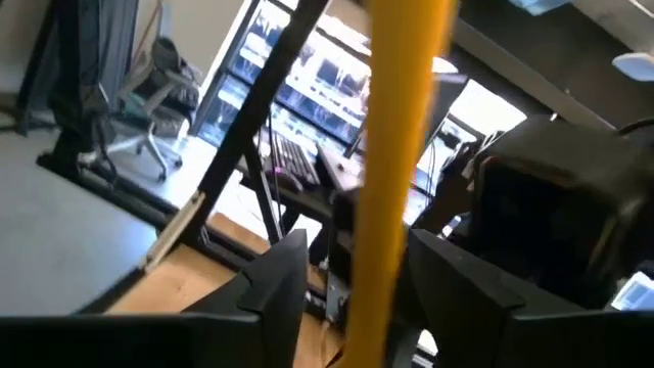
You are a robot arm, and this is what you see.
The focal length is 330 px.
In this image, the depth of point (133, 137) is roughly 2.53 m.
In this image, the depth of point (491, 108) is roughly 3.45 m.
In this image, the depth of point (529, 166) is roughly 0.12 m.
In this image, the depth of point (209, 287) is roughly 0.55 m.
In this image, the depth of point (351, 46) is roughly 3.49 m.
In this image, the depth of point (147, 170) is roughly 2.41 m.
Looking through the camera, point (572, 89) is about 3.30 m away.
